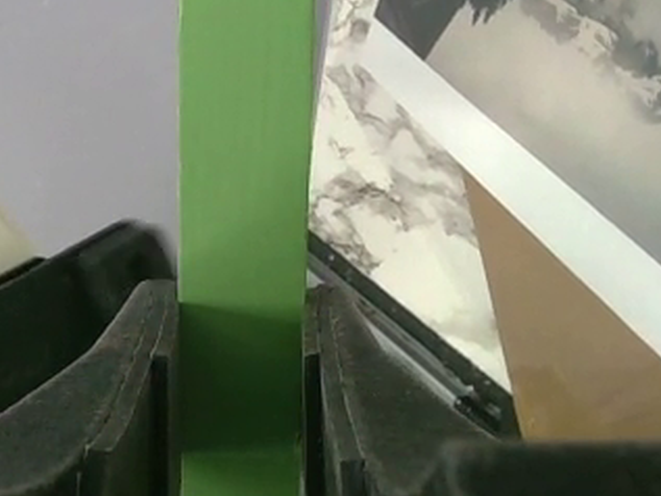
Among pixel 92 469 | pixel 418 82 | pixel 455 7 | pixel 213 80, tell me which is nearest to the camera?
pixel 92 469

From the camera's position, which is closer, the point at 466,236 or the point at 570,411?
the point at 570,411

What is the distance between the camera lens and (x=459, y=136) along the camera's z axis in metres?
0.521

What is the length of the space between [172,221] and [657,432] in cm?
43.4

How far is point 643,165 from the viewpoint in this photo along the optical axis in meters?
0.410

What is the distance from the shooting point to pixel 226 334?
5.06 inches

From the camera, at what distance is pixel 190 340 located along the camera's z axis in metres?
0.127

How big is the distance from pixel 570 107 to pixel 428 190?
13.6 cm

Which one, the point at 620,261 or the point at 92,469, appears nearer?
the point at 92,469

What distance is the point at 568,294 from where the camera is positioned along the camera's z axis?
1.512ft

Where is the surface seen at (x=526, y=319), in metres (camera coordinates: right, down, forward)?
(0.114, 0.041, 0.489)

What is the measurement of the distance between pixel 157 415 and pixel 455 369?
1.521 ft

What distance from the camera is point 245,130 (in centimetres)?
12.1

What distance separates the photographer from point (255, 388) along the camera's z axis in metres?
0.131

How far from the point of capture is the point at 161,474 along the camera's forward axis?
108 mm

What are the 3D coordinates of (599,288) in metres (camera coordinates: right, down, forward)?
(0.141, 0.021, 0.442)

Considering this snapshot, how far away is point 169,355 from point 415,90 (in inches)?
18.38

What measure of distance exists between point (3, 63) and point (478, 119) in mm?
346

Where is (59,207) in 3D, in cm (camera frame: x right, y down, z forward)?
(-22.1, -3.3, 65.4)

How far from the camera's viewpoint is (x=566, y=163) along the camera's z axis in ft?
1.480

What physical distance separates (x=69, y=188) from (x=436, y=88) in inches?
12.15

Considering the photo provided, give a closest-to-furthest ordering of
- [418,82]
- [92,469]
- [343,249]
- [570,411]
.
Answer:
[92,469] < [570,411] < [418,82] < [343,249]

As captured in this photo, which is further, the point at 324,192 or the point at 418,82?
the point at 324,192
